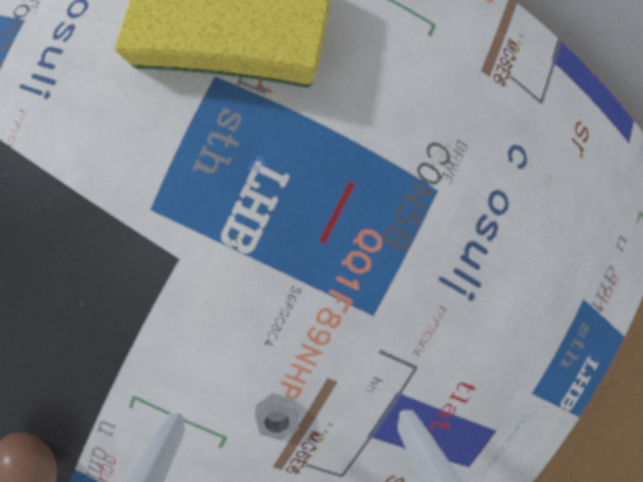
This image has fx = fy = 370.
(1) How far am I from the nut at (282, 425), measured at the fingertips? No need to be exact.
Solution: 4 inches from the fingertips.
(2) Teleop check — nudging the hand 5 inches forward, would it still be short of the spot at pixel (185, 308)?
Solution: No.
(3) Which side of the fingers is the ball on, and how far over? No need to be exact.
Solution: It comes to 8 inches to the left.
(4) What would it take, sideways and vertically, for the arm to point at the sponge at (227, 32)? No need to be exact.
Solution: Approximately 1 inch to the left and 7 inches up.
(5) From the fingertips, how far forward (along the gripper axis) is the sponge at (227, 32)? No need to be exact.
Solution: Something like 2 inches.
